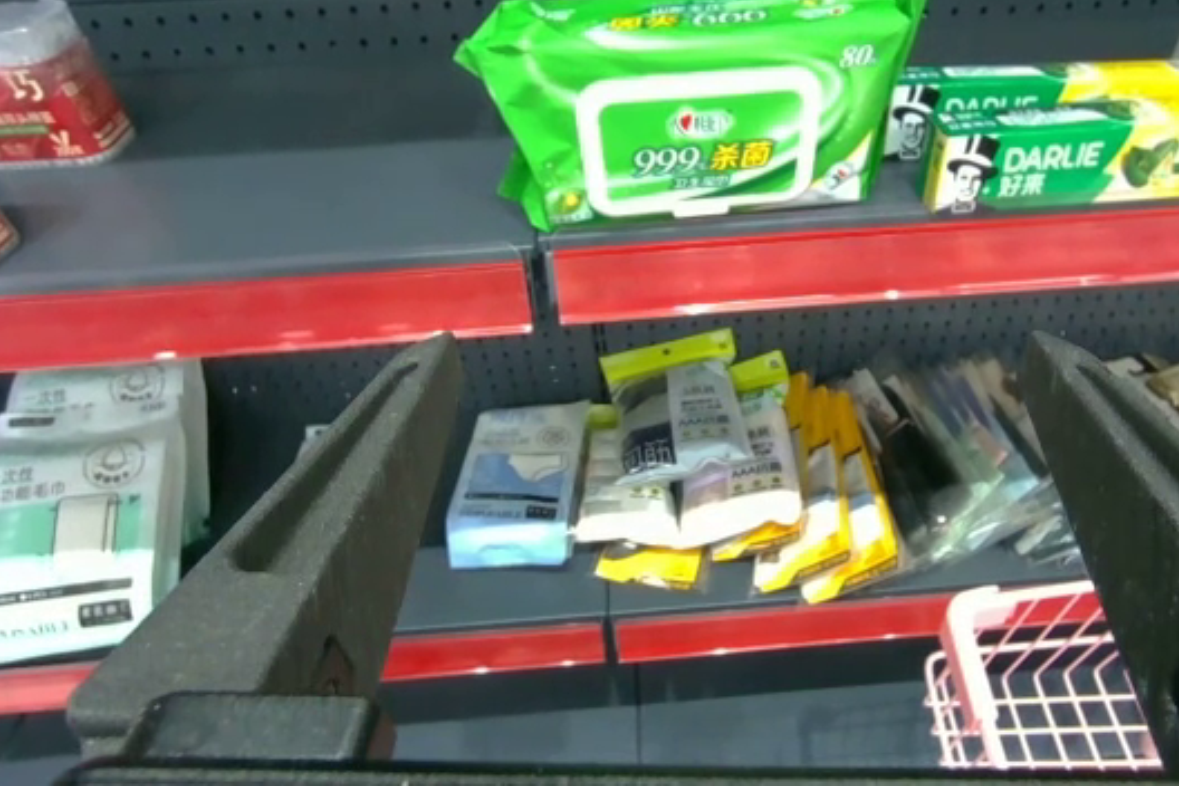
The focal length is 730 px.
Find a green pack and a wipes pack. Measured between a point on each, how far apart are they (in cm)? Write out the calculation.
Green pack: pixel (691, 97), depth ~ 32.8 cm
Wipes pack: pixel (74, 472), depth ~ 64.9 cm
Gap across the image ~ 58.4 cm
Depth gap = 64.9 - 32.8 = 32.1 cm
Straight-line distance = sqrt(gap across the image**2 + depth gap**2) = sqrt(58.4**2 + 32.1**2) = 66.6 cm
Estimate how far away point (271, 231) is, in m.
0.404
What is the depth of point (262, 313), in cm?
38.7
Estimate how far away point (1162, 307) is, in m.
0.818
